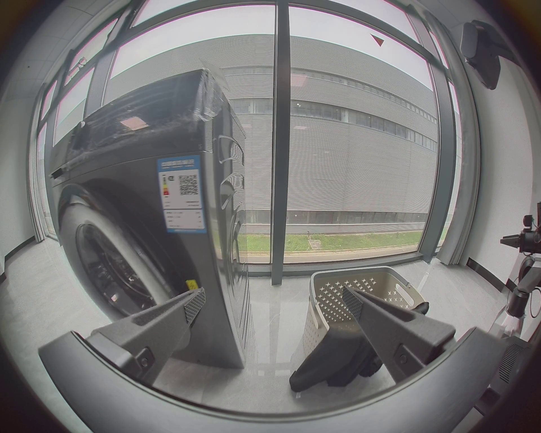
What's the depth to the point at (x=309, y=219) in inches? -> 35.5
Answer this for the image: the point at (x=259, y=265) closer to the camera than the point at (x=397, y=287)? True or false? -> False
Camera-to-point at (x=376, y=186) range in inches? -> 32.9
